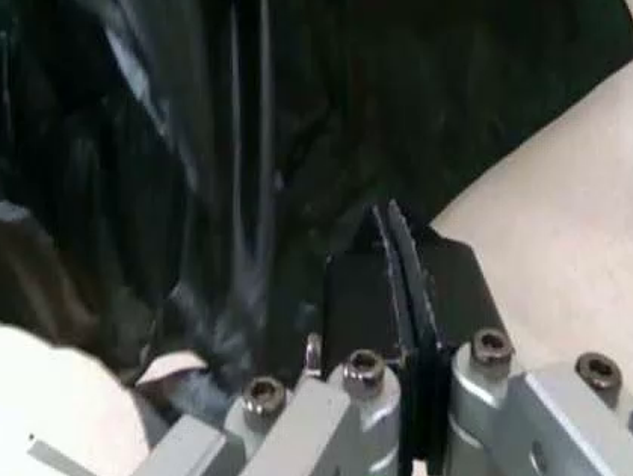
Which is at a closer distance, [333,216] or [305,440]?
[305,440]

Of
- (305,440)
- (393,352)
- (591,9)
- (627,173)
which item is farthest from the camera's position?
(627,173)

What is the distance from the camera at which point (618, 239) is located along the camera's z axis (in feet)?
1.138

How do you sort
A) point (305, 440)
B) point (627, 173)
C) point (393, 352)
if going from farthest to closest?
point (627, 173)
point (393, 352)
point (305, 440)

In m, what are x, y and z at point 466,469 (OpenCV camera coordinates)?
(0.029, 0.033, 0.094)

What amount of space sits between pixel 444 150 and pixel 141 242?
200 millimetres

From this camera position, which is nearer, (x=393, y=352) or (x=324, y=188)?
(x=393, y=352)

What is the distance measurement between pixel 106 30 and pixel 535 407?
0.261 meters

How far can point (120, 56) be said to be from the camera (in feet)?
0.887

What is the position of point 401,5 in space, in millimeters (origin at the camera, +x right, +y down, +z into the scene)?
(45, -92, 256)

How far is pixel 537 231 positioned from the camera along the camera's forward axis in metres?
0.355

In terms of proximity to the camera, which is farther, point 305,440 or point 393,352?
point 393,352

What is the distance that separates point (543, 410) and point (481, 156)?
232 mm

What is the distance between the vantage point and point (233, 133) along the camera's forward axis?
0.962 ft

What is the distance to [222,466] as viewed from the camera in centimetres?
7.4

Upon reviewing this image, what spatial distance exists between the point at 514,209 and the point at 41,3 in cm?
31.8

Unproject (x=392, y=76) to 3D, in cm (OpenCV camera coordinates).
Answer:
(4.3, -6.8, 27.4)

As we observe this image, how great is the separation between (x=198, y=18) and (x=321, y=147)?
0.283ft

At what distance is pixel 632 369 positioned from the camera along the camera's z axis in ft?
1.340

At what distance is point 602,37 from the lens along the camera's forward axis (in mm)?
245

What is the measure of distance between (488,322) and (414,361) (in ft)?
0.059

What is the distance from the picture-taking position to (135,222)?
12.77 inches

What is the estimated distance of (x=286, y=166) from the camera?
294mm
